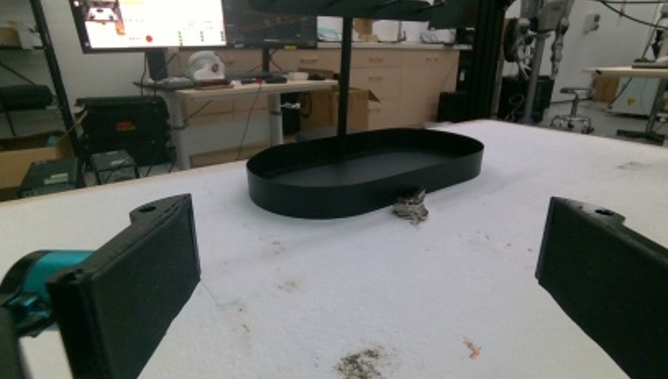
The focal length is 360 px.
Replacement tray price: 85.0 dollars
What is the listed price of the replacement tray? The replacement tray is listed at 85.0 dollars.
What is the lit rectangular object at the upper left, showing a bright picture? A monitor screen
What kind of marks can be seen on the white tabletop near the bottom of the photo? The white surface has dark, speckled smudges on it.
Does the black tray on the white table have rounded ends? Yes, it does
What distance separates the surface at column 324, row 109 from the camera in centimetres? 244.7 centimeters
